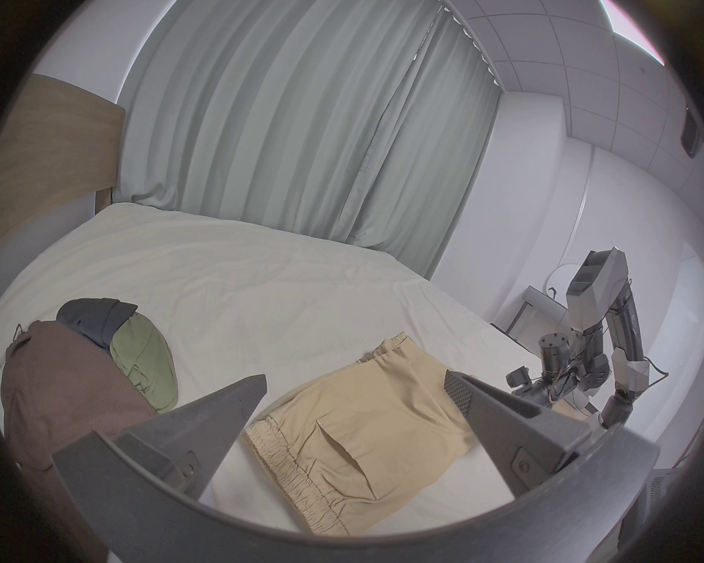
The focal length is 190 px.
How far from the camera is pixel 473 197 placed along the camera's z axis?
176.9cm

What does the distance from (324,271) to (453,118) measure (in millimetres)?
1796

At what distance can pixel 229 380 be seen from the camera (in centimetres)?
22.8

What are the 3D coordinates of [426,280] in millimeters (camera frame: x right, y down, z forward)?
(541, -11, 1327)

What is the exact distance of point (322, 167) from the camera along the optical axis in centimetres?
106.1

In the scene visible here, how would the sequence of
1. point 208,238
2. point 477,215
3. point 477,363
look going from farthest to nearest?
point 477,215 > point 208,238 > point 477,363

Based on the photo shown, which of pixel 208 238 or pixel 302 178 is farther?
pixel 302 178

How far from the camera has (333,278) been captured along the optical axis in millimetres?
713

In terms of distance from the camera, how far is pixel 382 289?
810 mm

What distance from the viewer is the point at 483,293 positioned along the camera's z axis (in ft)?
5.824

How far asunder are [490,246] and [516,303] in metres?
0.855

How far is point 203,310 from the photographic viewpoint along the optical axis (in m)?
0.315

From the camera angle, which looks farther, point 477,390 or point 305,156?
point 305,156

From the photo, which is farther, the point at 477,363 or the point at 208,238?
the point at 208,238

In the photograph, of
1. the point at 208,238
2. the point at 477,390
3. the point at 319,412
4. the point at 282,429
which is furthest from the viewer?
the point at 208,238

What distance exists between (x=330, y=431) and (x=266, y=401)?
99mm

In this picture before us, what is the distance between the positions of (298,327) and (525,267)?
8.268ft

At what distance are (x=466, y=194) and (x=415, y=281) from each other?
4.655ft

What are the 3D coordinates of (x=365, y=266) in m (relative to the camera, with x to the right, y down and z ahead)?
(0.072, -0.084, 1.034)

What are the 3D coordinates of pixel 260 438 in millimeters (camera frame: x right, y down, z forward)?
(-91, 156, 145)

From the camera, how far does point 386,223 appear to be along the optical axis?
1502 millimetres

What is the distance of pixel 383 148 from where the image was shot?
1.117 metres

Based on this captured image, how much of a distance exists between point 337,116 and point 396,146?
0.497 m
